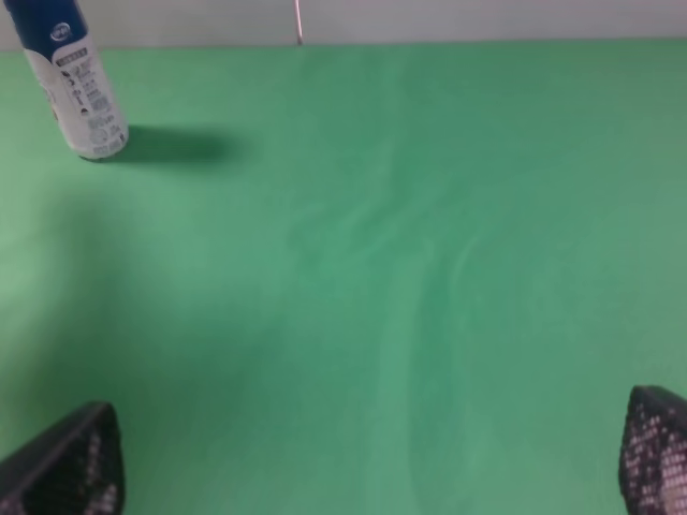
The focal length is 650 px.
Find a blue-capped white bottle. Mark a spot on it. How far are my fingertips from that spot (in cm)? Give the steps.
Where the fingertips would meet: at (367, 427), depth: about 12.0 cm
Blue-capped white bottle: at (60, 50), depth: about 46.8 cm
Forward = object depth - fingertip depth = 46.8 - 12.0 = 34.8 cm
Right of the fingertips: about -20.6 cm
Down from the fingertips: about -18.1 cm
Straight-line distance = sqrt(forward^2 + right^2 + down^2) = sqrt(34.8^2 + (-20.6)^2 + (-18.1)^2) = 44.3 cm
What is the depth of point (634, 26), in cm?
63.6
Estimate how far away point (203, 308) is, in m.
0.439
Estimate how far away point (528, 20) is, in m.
0.632
